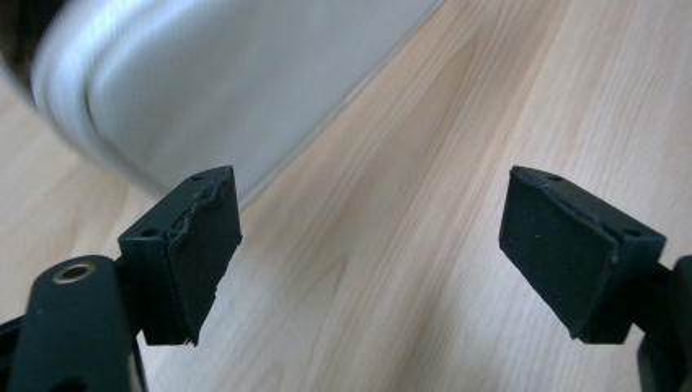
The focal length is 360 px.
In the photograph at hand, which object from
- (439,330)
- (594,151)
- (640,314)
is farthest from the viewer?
(594,151)

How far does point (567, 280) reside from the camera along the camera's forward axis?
0.079 meters

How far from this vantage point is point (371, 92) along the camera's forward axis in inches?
7.52

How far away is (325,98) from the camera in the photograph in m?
0.179

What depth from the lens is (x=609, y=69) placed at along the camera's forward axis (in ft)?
0.595

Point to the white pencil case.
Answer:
(221,77)

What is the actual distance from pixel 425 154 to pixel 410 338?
84 millimetres

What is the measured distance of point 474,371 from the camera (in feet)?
0.428

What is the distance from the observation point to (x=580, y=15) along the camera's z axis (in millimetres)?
198

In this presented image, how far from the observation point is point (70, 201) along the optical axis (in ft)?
0.597

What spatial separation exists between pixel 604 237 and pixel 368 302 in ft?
0.309

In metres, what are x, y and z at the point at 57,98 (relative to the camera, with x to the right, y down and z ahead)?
(-0.071, -0.024, 0.086)

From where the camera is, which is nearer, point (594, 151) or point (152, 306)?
point (152, 306)

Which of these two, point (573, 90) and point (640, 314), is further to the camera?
point (573, 90)

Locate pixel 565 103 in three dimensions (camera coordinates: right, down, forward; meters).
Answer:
(0.109, -0.046, 0.175)

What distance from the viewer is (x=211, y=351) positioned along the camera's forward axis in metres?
0.144

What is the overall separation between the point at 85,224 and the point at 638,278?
21.5cm

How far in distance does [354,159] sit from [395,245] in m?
0.048
